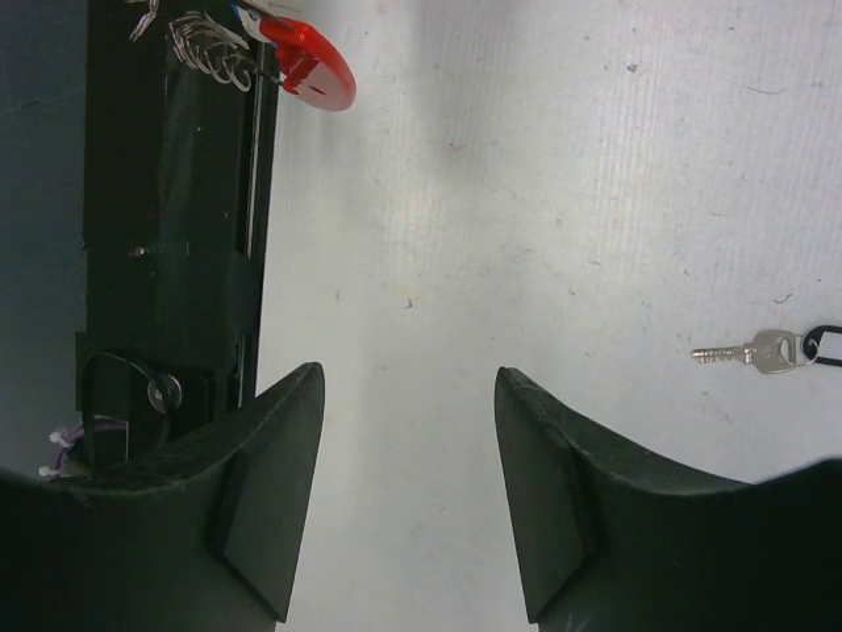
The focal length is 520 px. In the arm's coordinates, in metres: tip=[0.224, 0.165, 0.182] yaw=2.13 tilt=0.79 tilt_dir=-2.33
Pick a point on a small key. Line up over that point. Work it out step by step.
Small key: at (772, 349)
Going straight down, the gripper lands at: (483, 314)
Offset right in the image ~ 0.164 m
Offset up in the image ~ -0.014 m
Image right, in the arm's axes = (cos(yaw), sin(yaw)) = (cos(2.13), sin(2.13)) = (-0.531, 0.848)
Image up, in the arm's axes = (-sin(yaw), cos(yaw)) = (-0.848, -0.531)
Move = offset right * image right + offset up * image up = 0.164 * (-0.531, 0.848) + (-0.014) * (-0.848, -0.531) = (-0.075, 0.147) m
Target = tip + move = (0.224, 0.165) + (-0.075, 0.147) = (0.149, 0.312) m
Length of the move = sqrt((-0.075)**2 + 0.147**2) = 0.165 m
Already lined up (within 0.02 m)? 0.165 >= 0.02, so no
